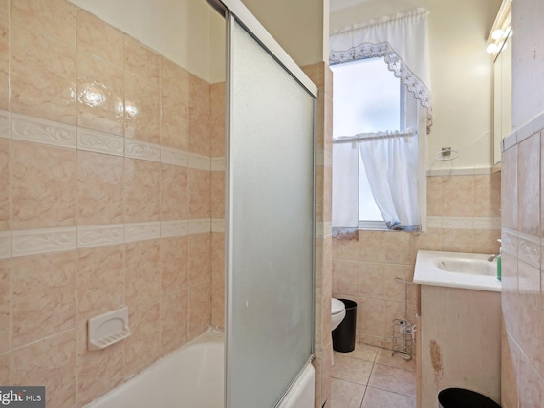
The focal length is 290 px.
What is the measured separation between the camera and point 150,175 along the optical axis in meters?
1.41

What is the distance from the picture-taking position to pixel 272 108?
956 mm

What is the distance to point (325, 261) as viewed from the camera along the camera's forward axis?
133 cm

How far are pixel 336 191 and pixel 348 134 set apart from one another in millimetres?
510

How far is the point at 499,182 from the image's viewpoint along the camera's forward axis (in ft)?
6.43

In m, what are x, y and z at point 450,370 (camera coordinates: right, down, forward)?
(0.86, 0.80, 1.36)

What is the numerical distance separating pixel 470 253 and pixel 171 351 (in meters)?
2.06

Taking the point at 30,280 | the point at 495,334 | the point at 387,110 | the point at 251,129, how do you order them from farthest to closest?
the point at 387,110 → the point at 495,334 → the point at 30,280 → the point at 251,129

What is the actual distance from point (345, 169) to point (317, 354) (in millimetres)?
1573

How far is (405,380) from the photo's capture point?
1.92 metres

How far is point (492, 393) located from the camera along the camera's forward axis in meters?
1.25

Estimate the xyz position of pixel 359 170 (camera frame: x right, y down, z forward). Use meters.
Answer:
(0.74, -0.28, 2.43)

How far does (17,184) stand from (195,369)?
1185 mm

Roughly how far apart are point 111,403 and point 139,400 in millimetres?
129

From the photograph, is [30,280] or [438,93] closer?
[30,280]

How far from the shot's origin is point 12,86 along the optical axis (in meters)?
0.94

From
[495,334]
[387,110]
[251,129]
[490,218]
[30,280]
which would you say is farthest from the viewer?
[387,110]

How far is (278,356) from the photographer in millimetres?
1007

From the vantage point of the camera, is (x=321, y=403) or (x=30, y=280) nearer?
(x=30, y=280)

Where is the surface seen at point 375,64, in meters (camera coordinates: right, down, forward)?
(0.88, -1.19, 2.44)

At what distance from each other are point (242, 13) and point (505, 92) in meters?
1.84

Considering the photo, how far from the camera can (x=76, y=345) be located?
111 centimetres

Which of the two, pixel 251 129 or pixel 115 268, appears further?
pixel 115 268
